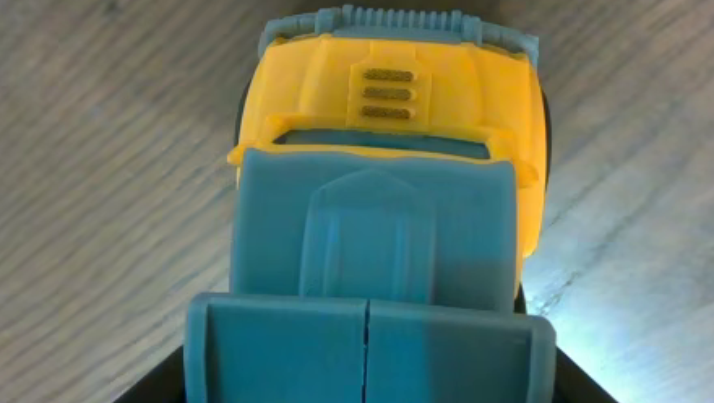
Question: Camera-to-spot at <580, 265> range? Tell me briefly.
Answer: 13.7 cm, roughly.

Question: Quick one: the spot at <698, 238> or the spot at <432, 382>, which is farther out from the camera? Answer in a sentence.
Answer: The spot at <698, 238> lies farther out.

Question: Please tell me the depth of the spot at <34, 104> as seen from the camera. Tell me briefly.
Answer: About 14.3 cm.

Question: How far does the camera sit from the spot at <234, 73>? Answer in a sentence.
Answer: It's about 13.3 cm away.

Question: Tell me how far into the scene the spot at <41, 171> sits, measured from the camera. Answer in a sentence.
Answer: It's 14.8 cm away.

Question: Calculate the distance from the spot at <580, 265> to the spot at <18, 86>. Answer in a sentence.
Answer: I get 15.7 cm.

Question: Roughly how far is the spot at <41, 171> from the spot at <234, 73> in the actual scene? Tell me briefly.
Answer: About 6.4 cm, straight-line.

